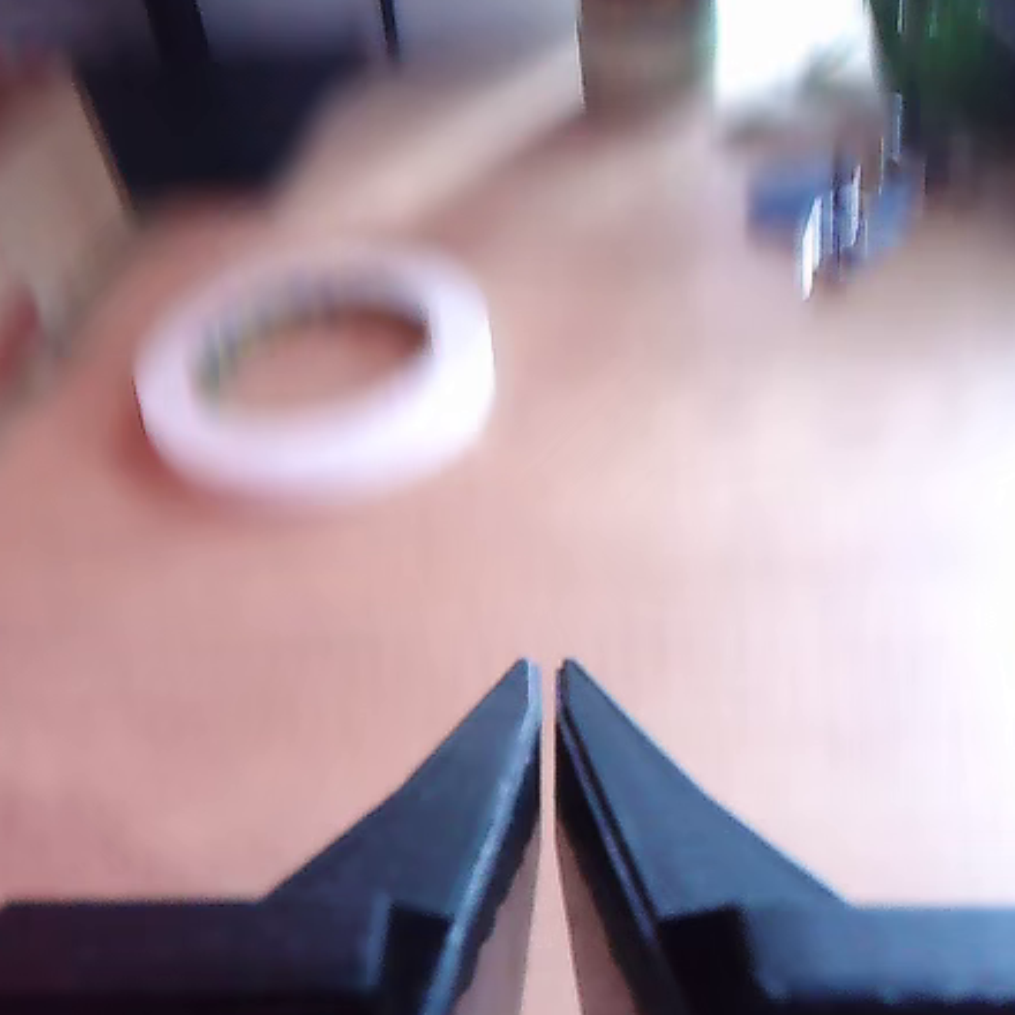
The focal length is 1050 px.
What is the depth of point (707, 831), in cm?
8.8
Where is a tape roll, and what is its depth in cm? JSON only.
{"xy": [367, 444], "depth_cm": 30.6}
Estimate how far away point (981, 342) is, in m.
0.329
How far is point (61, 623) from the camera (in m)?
0.279
